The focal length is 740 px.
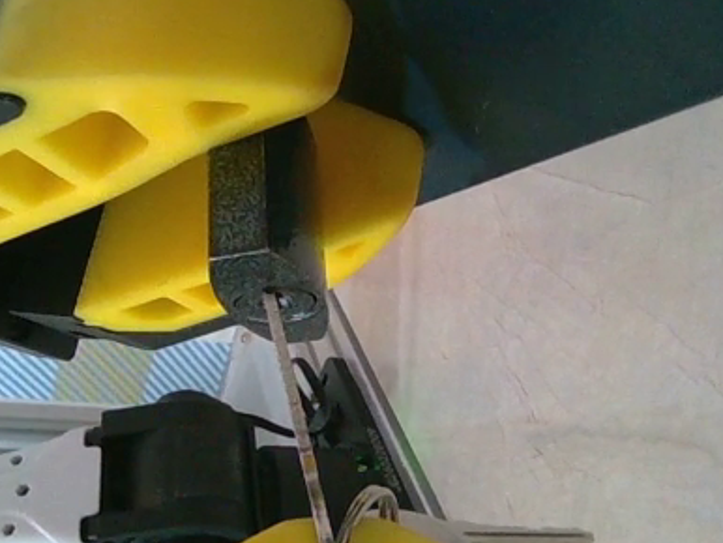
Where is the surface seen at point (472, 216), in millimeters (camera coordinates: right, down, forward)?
(55, -27, 369)

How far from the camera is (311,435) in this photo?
477 millimetres

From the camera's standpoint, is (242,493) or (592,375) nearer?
(592,375)

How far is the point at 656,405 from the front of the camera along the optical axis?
0.251m

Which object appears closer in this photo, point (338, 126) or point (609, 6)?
point (609, 6)

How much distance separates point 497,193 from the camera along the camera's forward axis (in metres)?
0.353

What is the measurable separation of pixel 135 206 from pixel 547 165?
0.235 metres

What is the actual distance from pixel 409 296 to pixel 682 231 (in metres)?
0.187

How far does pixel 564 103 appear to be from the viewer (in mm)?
93

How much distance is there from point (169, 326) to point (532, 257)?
219 millimetres

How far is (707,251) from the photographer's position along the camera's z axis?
0.793 ft

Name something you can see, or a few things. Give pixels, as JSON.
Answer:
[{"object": "key", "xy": [296, 414]}, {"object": "wire ring", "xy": [368, 502]}]

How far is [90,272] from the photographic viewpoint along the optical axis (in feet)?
0.401

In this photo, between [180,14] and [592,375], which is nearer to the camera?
[180,14]

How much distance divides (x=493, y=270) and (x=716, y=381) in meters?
0.129

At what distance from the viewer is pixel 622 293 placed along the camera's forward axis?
0.893 feet

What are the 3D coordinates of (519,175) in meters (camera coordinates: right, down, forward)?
(0.071, -0.044, 0.338)

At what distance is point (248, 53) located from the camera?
82mm
